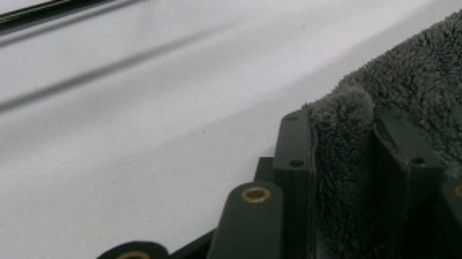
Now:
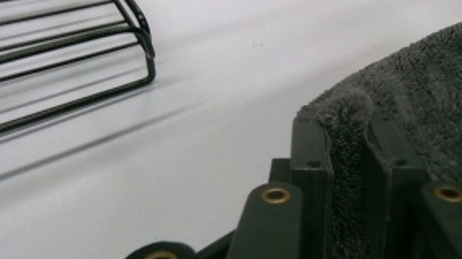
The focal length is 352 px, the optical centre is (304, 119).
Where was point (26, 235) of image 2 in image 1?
out of view
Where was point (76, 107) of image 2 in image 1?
[30, 21]
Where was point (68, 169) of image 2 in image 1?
[20, 129]
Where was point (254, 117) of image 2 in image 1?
[313, 52]
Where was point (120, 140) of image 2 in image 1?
[104, 81]
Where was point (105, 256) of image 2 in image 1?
out of view
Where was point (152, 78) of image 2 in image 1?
out of view
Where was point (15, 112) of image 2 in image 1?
out of view
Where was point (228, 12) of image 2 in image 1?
out of view
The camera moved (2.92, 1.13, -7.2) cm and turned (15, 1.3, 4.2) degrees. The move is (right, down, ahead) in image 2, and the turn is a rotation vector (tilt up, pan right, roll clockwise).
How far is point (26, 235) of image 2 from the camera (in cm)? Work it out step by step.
Same point in image 1: out of view, so can't triangulate
Estimated depth ~ 14.6 cm
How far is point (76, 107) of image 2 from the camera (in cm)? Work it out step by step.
Same point in image 1: (30, 21)
Lens distortion: small
Corrected for the turn = (30, 21) rotated by (-15, -1.3, -4.2) degrees = (22, 135)
Shift in x = 22 - 76 = -54 px
Pixels from centre = 22 - 304 = -282 px
Depth = (focal length * move right - pixels from centre * move ahead) / shift = (352 * 2.92 - (-282) * (-7.2)) / (-54) = (1027.84 - 2030.4) / (-54) = -1002.56 / (-54) = 18.6 cm
